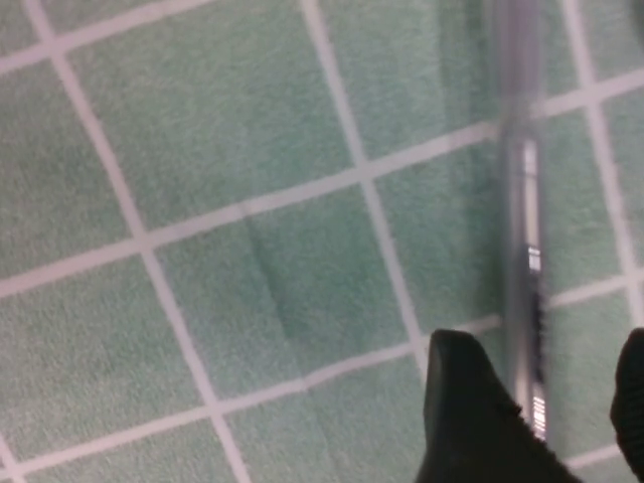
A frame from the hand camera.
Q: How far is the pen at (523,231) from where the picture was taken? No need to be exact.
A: 125 millimetres, roughly.
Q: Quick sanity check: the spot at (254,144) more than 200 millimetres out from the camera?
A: No.
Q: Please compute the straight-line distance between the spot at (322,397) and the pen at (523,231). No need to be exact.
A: Around 55 millimetres, point to point.
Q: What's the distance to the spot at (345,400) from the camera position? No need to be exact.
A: It's about 132 millimetres away.
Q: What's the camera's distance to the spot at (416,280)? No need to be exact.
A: I'd estimate 127 millimetres.
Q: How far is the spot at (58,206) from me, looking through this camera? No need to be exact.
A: Maybe 122 millimetres.
